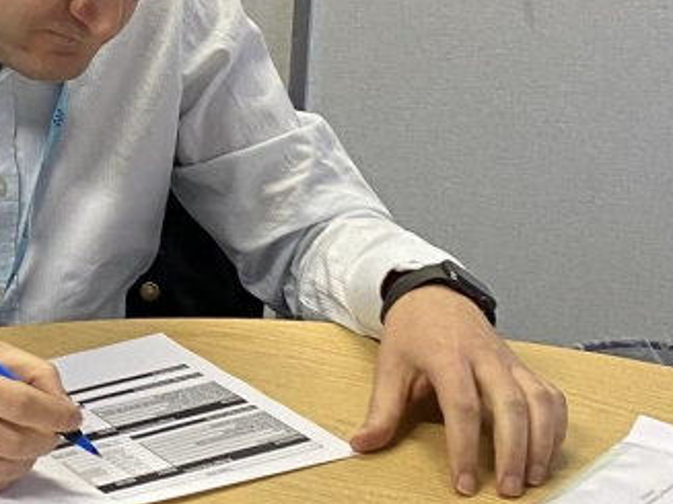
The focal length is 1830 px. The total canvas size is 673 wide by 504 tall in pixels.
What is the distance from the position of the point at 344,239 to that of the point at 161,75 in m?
0.21

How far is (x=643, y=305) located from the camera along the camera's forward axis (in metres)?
2.73

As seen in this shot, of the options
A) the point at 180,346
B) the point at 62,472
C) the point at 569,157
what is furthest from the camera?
the point at 569,157

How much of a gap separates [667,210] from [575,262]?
0.17 meters

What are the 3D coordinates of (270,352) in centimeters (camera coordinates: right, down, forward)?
(-5, 8, 140)

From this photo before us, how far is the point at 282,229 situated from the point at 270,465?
426 millimetres

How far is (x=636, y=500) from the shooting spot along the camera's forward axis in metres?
1.19

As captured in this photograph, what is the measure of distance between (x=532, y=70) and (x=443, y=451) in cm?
149

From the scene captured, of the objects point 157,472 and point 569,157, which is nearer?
point 157,472

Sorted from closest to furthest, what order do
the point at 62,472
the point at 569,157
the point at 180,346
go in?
the point at 62,472
the point at 180,346
the point at 569,157

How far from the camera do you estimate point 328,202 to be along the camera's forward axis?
1616mm

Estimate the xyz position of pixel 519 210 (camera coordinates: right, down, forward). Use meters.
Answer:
(0.28, -0.06, 2.77)

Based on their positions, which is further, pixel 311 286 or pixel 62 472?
pixel 311 286

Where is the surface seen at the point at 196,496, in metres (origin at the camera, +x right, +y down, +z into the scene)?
(-0.09, 0.16, 1.17)

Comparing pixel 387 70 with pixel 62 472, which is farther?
pixel 387 70

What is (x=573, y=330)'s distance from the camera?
9.17 ft

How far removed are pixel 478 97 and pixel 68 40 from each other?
1.40m

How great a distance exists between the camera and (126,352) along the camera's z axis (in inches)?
53.9

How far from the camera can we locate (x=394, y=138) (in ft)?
9.20

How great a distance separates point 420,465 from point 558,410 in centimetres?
10

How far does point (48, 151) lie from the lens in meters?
1.50

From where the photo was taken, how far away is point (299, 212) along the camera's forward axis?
5.29 ft

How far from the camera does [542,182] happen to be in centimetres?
274
